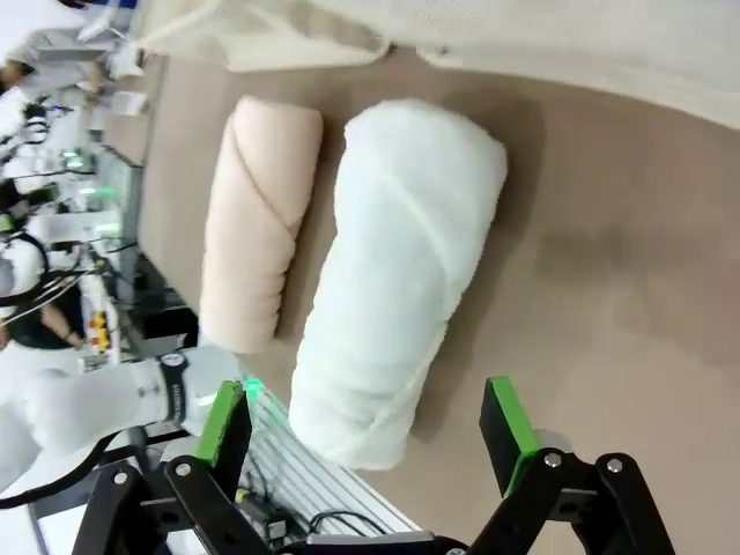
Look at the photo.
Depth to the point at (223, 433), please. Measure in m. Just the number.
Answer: 0.11
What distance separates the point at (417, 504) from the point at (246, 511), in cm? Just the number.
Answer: 58
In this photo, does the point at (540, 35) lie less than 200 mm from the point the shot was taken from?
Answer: Yes.
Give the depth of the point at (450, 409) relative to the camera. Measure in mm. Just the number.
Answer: 262
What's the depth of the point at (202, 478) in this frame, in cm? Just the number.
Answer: 8
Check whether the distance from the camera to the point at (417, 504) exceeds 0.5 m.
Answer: No.
